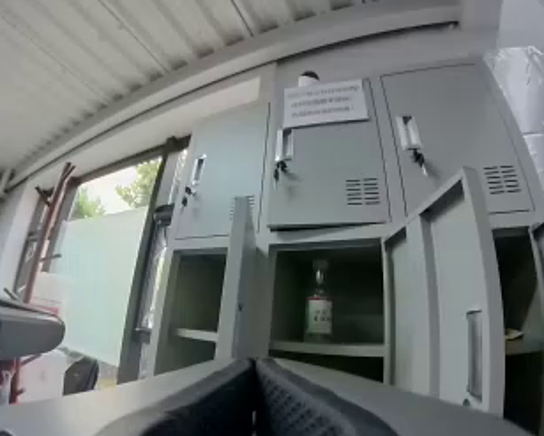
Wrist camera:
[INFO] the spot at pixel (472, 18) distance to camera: 1.112 m
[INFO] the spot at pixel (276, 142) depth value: 0.711 m
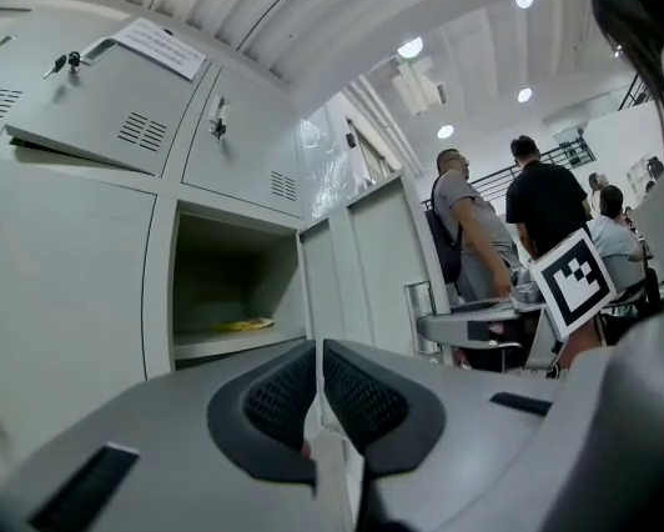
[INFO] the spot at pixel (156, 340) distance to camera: 0.168 m
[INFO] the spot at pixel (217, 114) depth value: 0.270 m
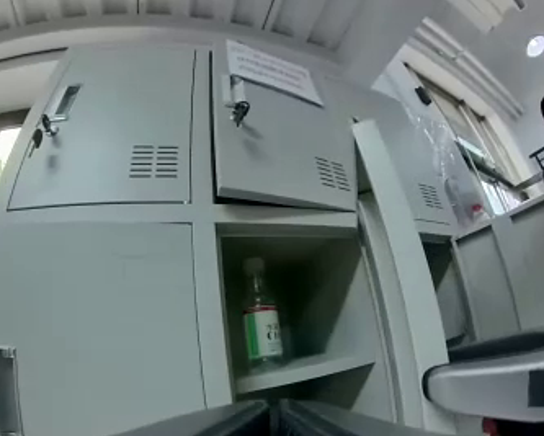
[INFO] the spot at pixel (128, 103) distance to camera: 0.392 m
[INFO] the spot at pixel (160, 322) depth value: 0.246 m
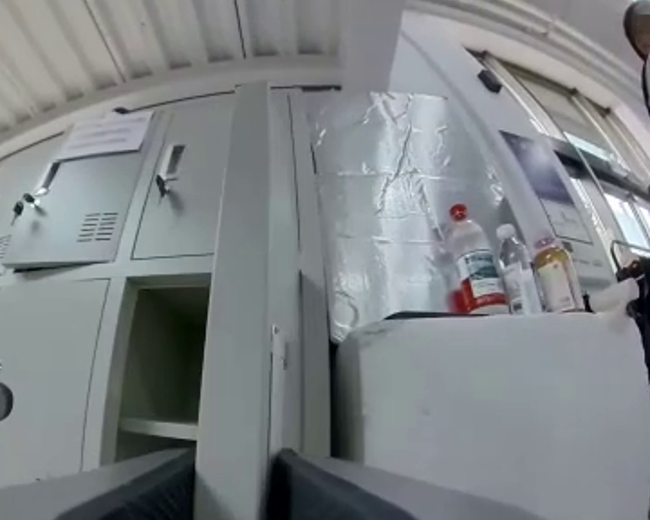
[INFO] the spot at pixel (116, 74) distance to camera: 1.157 m
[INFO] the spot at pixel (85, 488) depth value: 0.036 m
